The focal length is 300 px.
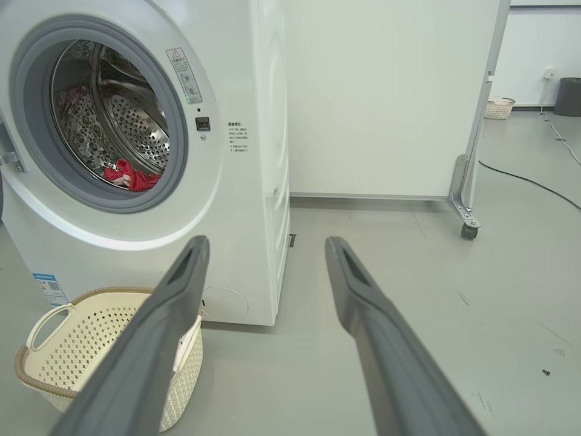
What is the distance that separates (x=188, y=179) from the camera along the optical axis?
1.703 feet

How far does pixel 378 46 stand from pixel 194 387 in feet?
3.296

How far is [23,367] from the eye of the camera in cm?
41.0

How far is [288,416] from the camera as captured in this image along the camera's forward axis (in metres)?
0.514

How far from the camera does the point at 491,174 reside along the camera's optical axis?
152.7cm

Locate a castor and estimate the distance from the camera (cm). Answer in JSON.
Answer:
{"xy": [466, 230], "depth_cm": 102.5}

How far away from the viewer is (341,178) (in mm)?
1136

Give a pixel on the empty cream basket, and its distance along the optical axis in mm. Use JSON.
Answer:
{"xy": [92, 345], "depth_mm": 576}

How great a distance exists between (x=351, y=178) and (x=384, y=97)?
0.276 m

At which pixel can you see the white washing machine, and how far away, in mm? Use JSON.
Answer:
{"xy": [242, 199], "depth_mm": 513}

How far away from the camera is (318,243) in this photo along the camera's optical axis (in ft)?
3.366

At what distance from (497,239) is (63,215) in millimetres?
1232

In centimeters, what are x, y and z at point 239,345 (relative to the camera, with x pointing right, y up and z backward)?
(-11.4, -28.5, -64.9)

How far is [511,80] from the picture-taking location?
261.8cm

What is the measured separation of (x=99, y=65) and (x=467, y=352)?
1.134 meters

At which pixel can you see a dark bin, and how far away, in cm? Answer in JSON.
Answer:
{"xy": [573, 96], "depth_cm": 243.1}

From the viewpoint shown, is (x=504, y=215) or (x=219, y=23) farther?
(x=504, y=215)

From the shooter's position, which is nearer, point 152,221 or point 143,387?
point 143,387

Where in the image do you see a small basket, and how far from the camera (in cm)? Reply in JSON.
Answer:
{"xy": [499, 108], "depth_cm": 249.3}

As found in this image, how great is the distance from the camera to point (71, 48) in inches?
19.67

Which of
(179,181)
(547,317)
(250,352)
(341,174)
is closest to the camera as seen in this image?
(179,181)

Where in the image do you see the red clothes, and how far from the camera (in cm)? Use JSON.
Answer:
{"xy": [131, 178], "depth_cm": 60.6}

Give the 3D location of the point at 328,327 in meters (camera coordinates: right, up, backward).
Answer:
(0.088, -0.255, -0.704)
